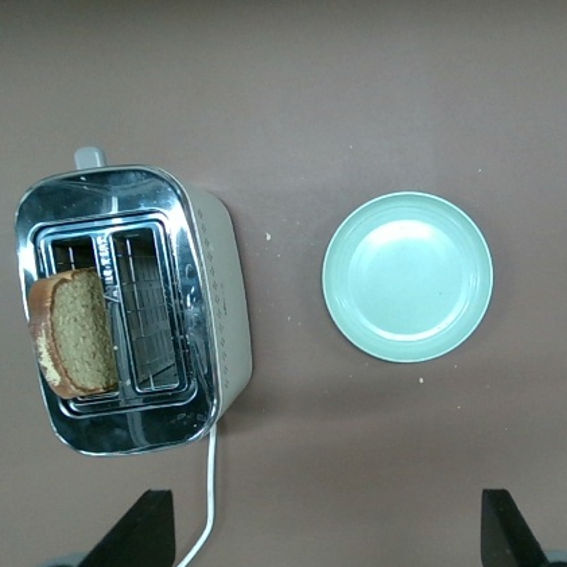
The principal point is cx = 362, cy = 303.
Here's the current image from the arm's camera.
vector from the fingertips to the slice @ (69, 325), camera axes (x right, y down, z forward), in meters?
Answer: (-0.226, -0.045, 0.253)
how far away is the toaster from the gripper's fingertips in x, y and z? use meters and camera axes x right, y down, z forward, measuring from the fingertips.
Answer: (-0.162, -0.118, 0.271)
